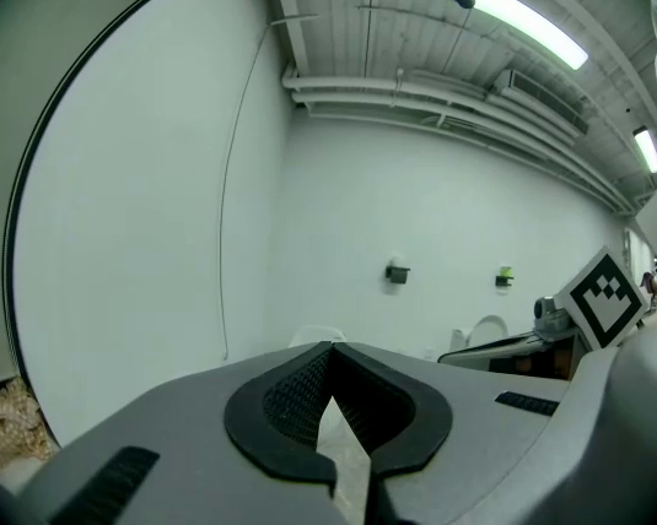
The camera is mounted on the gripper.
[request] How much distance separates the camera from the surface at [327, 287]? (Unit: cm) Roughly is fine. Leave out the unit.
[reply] 153
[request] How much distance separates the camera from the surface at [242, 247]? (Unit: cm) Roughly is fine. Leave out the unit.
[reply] 109
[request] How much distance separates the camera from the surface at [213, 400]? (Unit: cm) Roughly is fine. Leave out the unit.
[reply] 5
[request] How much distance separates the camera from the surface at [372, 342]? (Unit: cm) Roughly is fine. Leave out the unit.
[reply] 152
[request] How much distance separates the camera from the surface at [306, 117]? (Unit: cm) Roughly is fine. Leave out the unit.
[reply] 152
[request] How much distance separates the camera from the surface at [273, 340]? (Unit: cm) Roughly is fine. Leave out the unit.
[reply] 156
